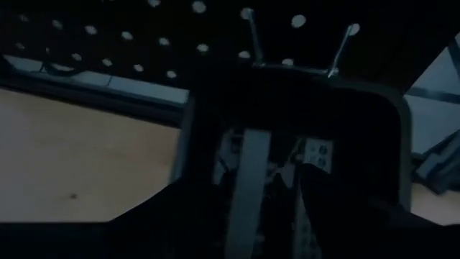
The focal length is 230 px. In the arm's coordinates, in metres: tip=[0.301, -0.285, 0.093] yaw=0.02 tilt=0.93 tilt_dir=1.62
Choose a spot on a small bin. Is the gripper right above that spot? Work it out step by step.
Small bin: pixel (288, 108)
Going straight down, the gripper lands at: (251, 192)
Gap right in the picture ≈ 0.022 m
Gap up in the picture ≈ 0.038 m
Picture right, in the arm's axes = (cos(yaw), sin(yaw)) = (cos(0.02), sin(0.02)) = (1.000, 0.020)
Picture up, in the arm's axes = (-sin(yaw), cos(yaw)) = (-0.020, 1.000)
Move = gap right · picture right + gap up · picture up = 0.022 · (1.000, 0.020) + 0.038 · (-0.020, 1.000) = (0.021, 0.038) m
Goal = tip + move = (0.301, -0.285) + (0.021, 0.038) = (0.322, -0.247) m
Length of the move = √(0.021² + 0.038²) = 0.043 m
Lined up (within 0.02 m)? 0.043 ≥ 0.02, so no
